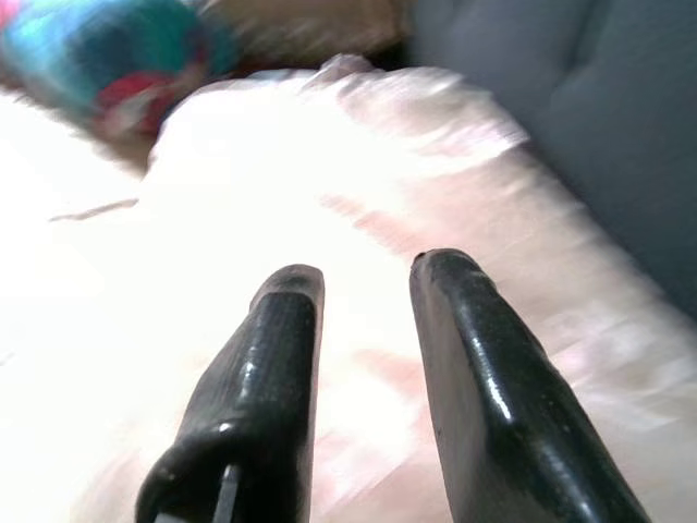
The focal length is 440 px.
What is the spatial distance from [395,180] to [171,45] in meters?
0.387

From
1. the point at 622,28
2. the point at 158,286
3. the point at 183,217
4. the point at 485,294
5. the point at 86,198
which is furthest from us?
the point at 86,198

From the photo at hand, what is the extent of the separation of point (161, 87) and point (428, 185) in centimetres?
40.3

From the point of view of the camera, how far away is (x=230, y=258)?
9.95 inches

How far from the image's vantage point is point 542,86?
1.375ft

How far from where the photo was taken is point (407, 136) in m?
0.357

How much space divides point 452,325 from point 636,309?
0.956 ft

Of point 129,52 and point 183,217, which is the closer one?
point 183,217

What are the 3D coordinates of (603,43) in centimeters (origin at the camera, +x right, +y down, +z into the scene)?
(20.9, -17.8, 35.2)

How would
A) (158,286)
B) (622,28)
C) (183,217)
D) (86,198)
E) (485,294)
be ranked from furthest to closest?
1. (86,198)
2. (622,28)
3. (183,217)
4. (158,286)
5. (485,294)

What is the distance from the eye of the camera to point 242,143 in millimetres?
359

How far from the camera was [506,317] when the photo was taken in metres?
0.067

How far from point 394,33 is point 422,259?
2.662 ft

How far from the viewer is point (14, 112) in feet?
1.936

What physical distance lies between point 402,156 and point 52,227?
1.250 feet

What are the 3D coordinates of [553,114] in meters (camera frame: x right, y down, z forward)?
(0.194, -0.137, 0.407)

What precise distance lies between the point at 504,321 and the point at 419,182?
0.842ft

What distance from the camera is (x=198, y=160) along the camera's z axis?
1.116 feet

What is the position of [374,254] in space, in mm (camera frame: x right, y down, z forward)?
(15, -3, 256)

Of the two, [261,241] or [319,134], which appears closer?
[261,241]

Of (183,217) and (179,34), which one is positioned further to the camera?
(179,34)

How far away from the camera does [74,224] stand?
46.4cm

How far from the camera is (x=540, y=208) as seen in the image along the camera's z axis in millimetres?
345
